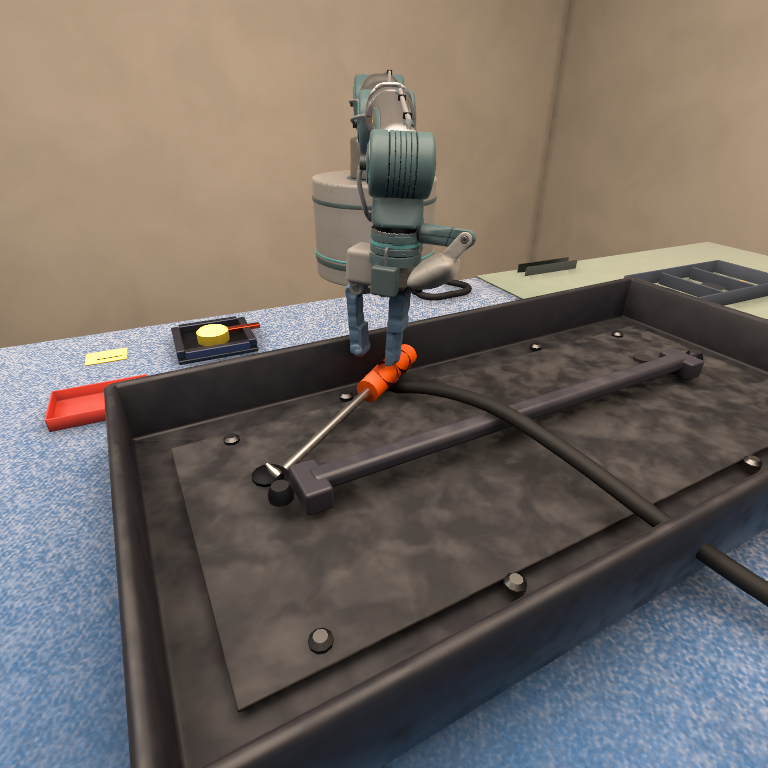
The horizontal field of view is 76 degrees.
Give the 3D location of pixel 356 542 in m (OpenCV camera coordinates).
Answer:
(-0.026, 0.152, 0.472)

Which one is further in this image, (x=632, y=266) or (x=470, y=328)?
(x=632, y=266)

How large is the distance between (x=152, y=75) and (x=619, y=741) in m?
2.427

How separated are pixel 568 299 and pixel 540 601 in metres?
0.689

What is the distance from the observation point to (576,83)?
257.9cm

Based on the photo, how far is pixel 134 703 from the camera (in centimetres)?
27.8

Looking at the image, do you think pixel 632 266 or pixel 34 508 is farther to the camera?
pixel 632 266

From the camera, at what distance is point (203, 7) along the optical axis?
6.287ft

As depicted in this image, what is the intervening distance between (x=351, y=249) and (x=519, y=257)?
8.953 feet

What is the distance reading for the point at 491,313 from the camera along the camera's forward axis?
32.79 inches

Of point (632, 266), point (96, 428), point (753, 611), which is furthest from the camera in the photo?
point (632, 266)

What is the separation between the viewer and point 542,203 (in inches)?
117.09

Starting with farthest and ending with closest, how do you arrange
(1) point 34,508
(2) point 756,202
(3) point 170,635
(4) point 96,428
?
(2) point 756,202
(4) point 96,428
(1) point 34,508
(3) point 170,635

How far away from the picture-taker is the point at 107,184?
2.042m

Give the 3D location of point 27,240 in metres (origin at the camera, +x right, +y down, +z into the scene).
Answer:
(-1.460, -0.588, 2.013)

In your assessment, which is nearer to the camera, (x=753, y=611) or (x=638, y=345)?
(x=753, y=611)

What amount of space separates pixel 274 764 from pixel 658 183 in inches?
105.26

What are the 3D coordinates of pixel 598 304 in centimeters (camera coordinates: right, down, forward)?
(41.8, -15.5, 95.7)

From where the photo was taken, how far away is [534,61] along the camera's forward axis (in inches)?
101.68

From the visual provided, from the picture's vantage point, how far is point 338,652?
1.237ft

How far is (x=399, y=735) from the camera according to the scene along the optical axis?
1.042 ft

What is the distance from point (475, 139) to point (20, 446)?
2.624 m

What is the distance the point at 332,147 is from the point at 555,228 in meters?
1.403
